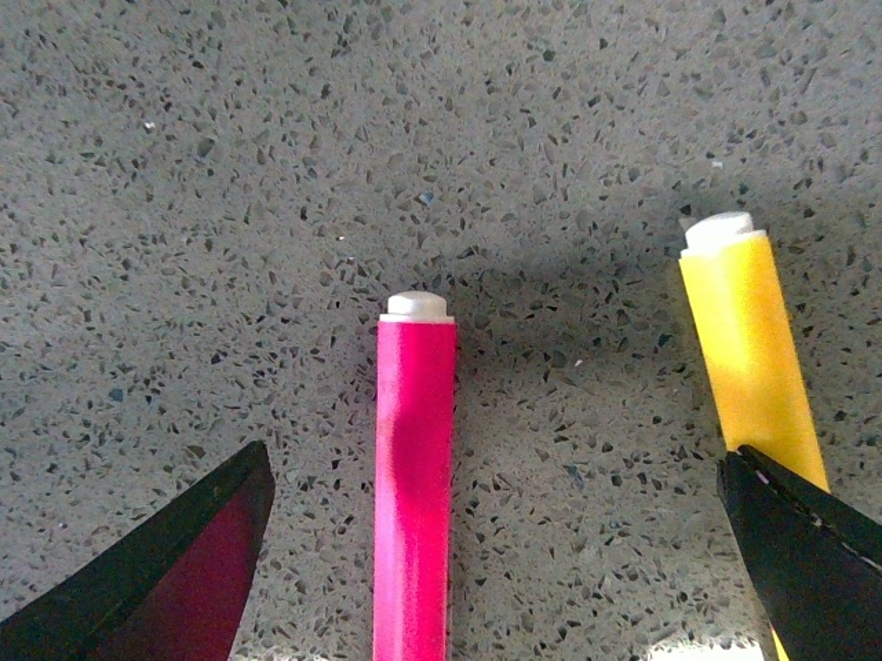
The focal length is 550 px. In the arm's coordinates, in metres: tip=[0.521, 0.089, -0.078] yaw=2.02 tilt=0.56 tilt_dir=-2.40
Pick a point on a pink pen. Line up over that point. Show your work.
Pink pen: at (418, 331)
Where the gripper would land: (490, 447)
Offset right in the image ~ -0.013 m
Offset up in the image ~ 0.024 m
Image right, in the arm's axes = (cos(yaw), sin(yaw)) = (cos(2.02), sin(2.02)) = (-0.434, 0.901)
Image up, in the arm's axes = (-sin(yaw), cos(yaw)) = (-0.901, -0.434)
Move = offset right * image right + offset up * image up = -0.013 * (-0.434, 0.901) + 0.024 * (-0.901, -0.434) = (-0.016, -0.022) m
New position = tip + move = (0.521, 0.089) + (-0.016, -0.022) = (0.505, 0.067) m
Distance to move = sqrt((-0.016)**2 + (-0.022)**2) = 0.027 m
Lined up before moving (within 0.02 m)? 0.027 >= 0.02, so no
